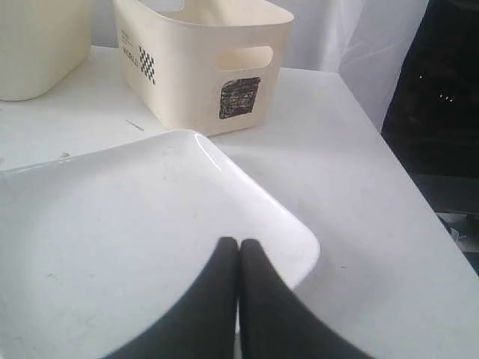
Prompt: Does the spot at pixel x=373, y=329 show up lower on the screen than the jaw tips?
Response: Yes.

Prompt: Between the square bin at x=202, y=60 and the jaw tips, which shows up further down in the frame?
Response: The jaw tips are further down in the frame.

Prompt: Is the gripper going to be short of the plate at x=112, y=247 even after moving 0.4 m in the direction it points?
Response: No

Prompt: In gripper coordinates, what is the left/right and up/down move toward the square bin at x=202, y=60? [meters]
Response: You'd move 0.036 m to the left and 0.040 m up.

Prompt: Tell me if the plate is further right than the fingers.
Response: No

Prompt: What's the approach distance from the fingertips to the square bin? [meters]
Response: 0.305 m from the fingertips.

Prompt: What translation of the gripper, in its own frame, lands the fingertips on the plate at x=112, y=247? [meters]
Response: The fingertips will meet the plate at x=112, y=247 after a gripper-frame move of 0.109 m to the left, 0.108 m down and 0.178 m forward.

